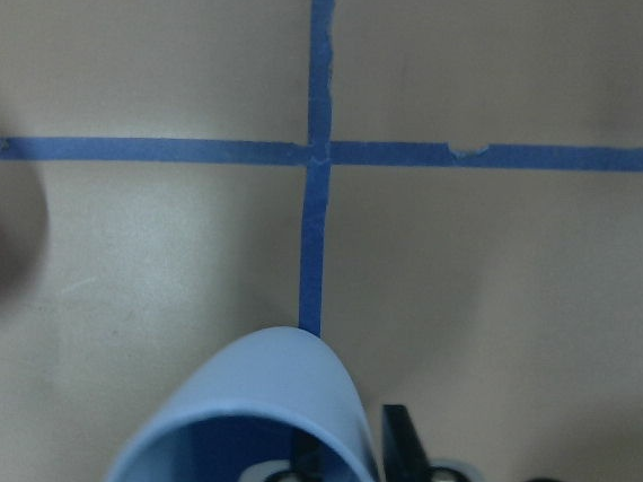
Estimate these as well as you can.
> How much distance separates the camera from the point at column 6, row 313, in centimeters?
about 23.8 centimeters
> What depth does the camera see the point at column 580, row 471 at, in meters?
about 0.236 meters
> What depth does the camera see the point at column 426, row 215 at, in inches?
about 8.8 inches
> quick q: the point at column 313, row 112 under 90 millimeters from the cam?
no
